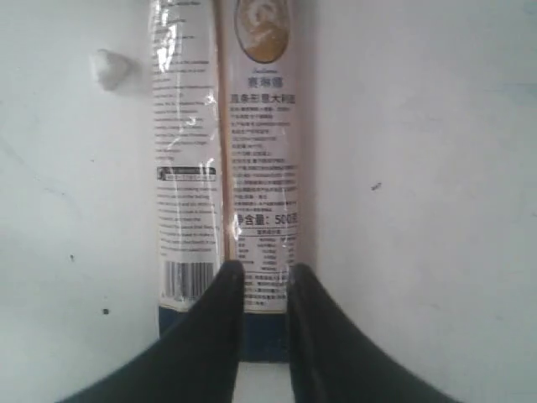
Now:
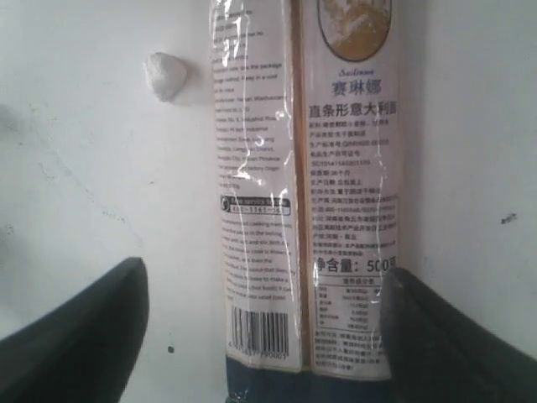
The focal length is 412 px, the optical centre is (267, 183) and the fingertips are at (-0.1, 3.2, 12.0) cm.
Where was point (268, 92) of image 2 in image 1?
[198, 83]
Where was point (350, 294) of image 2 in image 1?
[262, 242]
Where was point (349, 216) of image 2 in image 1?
[261, 180]
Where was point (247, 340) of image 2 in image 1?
[179, 288]
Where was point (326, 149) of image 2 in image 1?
[244, 127]
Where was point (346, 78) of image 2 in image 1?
[258, 75]
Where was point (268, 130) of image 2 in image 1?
[198, 112]
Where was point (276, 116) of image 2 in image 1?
[204, 101]
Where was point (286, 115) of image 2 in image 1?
[212, 100]
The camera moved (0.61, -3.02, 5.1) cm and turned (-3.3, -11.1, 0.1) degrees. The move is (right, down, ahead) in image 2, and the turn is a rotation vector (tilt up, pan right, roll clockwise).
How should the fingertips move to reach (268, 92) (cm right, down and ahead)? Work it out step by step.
In image 1: (198, 83)
Lens distortion: small
Without the rotation = (198, 83) rotated by (3.3, 11.1, -0.1) degrees = (278, 59)
Shift in y = 59 - 92 = -33 px
Pixels from centre = 59 - 183 = -124 px
Depth = (focal length * move down - pixels from centre * move ahead) / shift = (412 * (-3.02) - (-124) * 5.1) / (-33) = (-1244.24 - (-632.4)) / (-33) = -611.84 / (-33) = 18.5 cm
Right of the camera = (x - centre x) * depth / focal length = (268 - 267) * 18.5 / 412 = 0.0 cm
Down from the camera = (y - centre y) * depth / focal length = (92 - 183) * 18.5 / 412 = -4.1 cm
From the fingertips = (right, down, depth) - fingertips = (0.0, -4.1, 18.5) - (-0.1, 3.2, 12.0) = (0.1, -7.3, 6.5) cm
Is that point where the fingertips would close? no
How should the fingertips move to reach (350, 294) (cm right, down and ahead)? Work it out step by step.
In image 1: (262, 242)
Lens distortion: small
Without the rotation = (262, 242) rotated by (3.3, 11.1, -0.1) degrees = (343, 219)
Shift in y = 219 - 294 = -75 px
Pixels from centre = 219 - 183 = 36 px
Depth = (focal length * move down - pixels from centre * move ahead) / shift = (412 * (-3.02) - 36 * 5.1) / (-75) = (-1244.24 - 183.6) / (-75) = -1427.84 / (-75) = 19.0 cm
Right of the camera = (x - centre x) * depth / focal length = (350 - 267) * 19.0 / 412 = 3.8 cm
Down from the camera = (y - centre y) * depth / focal length = (294 - 183) * 19.0 / 412 = 5.1 cm
From the fingertips = (right, down, depth) - fingertips = (3.8, 5.1, 19.0) - (-0.1, 3.2, 12.0) = (3.9, 1.9, 7.0) cm
Is that point where the fingertips would close? no
